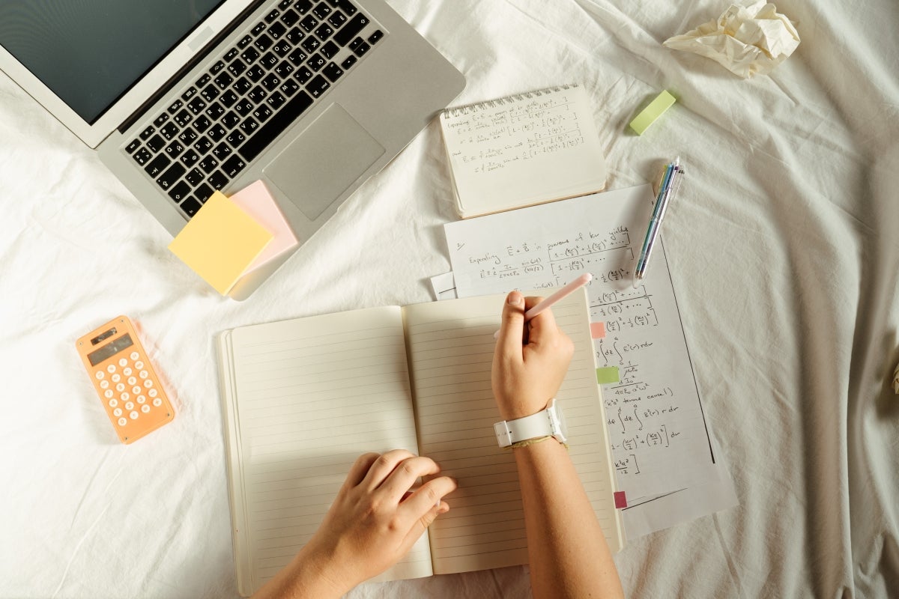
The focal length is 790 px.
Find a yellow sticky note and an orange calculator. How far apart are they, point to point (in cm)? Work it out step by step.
Yellow sticky note: at (220, 242), depth ≈ 78.5 cm
Orange calculator: at (125, 379), depth ≈ 80.0 cm
Gap in the image plane ≈ 17.2 cm
Depth gap = 80.0 - 78.5 = 1.5 cm
Total distance = √(gap in the image plane² + depth gap²) = √(17.2² + 1.5²) = 17.3 cm
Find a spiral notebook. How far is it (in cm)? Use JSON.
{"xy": [523, 150], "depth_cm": 81.8}
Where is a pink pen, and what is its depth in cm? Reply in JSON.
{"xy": [556, 297], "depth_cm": 66.8}
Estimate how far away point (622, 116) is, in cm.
82.8
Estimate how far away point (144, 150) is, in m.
0.794
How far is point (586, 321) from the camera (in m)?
0.784
